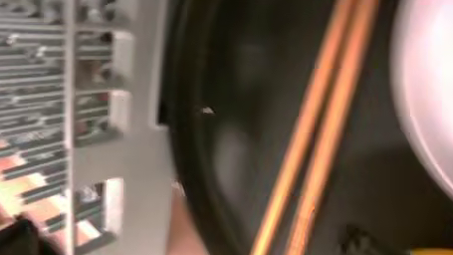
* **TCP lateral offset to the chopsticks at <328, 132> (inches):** right by 3.3
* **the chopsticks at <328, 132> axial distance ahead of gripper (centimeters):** 9.6
